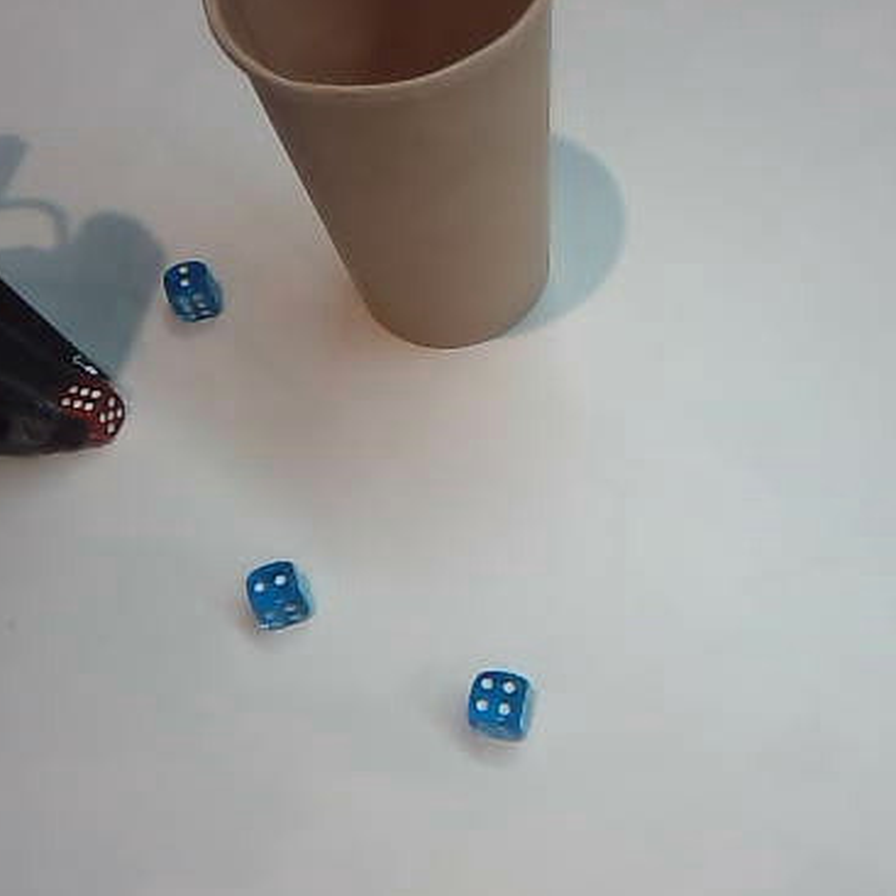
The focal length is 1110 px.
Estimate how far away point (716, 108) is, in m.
0.33
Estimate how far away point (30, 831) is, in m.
0.24
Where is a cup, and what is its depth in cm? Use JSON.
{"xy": [391, 52], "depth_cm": 27.5}
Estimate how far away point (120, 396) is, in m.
0.30
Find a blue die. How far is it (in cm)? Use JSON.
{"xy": [191, 284], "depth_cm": 30.0}
